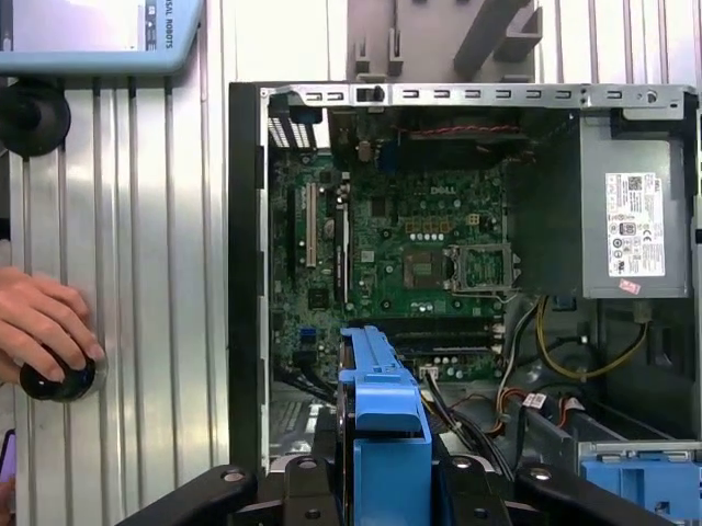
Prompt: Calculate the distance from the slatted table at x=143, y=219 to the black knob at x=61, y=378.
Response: About 17.9 cm

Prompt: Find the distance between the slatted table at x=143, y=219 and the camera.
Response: About 47.7 cm

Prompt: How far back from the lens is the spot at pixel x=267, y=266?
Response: About 30.9 cm

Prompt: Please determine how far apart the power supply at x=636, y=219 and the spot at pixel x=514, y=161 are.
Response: About 14.9 cm

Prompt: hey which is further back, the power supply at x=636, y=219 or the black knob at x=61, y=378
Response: The black knob

